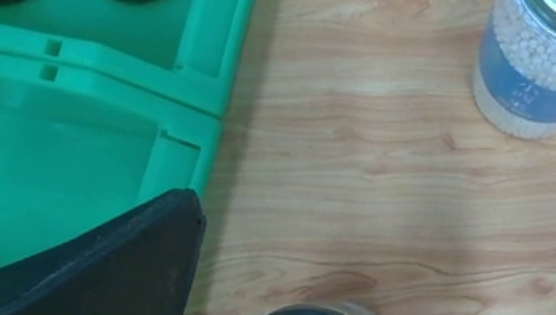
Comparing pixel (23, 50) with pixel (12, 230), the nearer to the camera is pixel (23, 50).
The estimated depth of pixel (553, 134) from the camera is 0.326 m.
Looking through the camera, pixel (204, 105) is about 0.324 m away.
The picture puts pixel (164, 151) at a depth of 0.319 m.
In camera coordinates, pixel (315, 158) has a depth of 0.350 m.
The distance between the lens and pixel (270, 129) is 0.357 m.
